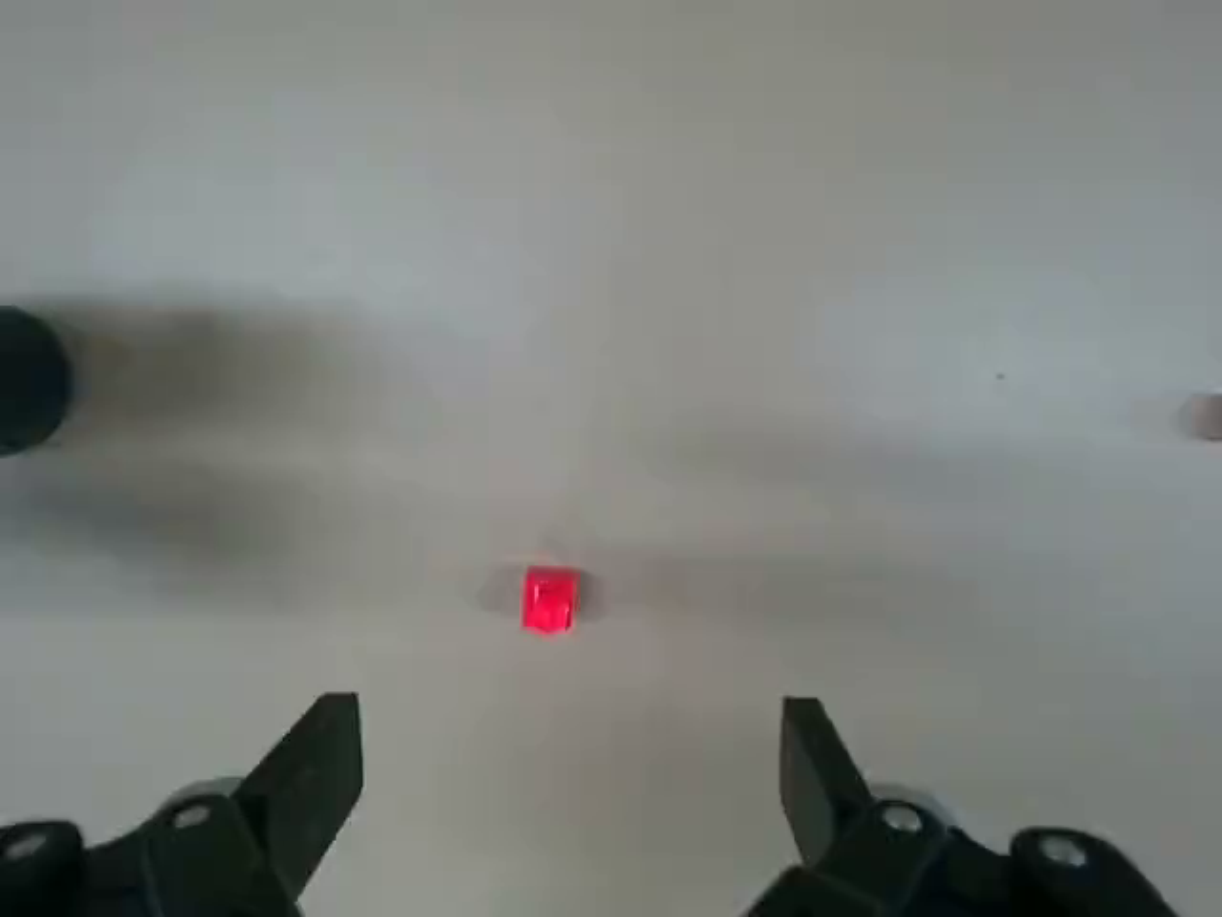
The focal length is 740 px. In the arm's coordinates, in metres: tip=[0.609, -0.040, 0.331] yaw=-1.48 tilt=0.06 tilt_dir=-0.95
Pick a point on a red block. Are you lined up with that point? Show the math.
Red block: pixel (548, 587)
Going straight down, the gripper lands at: (583, 497)
Offset right in the image ≈ -0.023 m
Offset up in the image ≈ -0.054 m
Image right, in the arm's axes = (cos(yaw), sin(yaw)) = (cos(-1.48), sin(-1.48)) = (0.091, -0.996)
Image up, in the arm's axes = (-sin(yaw), cos(yaw)) = (0.996, 0.091)
Move = offset right * image right + offset up * image up = -0.023 * (0.091, -0.996) + (-0.054) * (0.996, 0.091) = (-0.056, 0.018) m
Goal = tip + move = (0.609, -0.040) + (-0.056, 0.018) = (0.553, -0.022) m
Length of the move = sqrt((-0.056)^2 + 0.018^2) = 0.059 m
Lined up (within 0.02 m)? 0.059 >= 0.02, so no
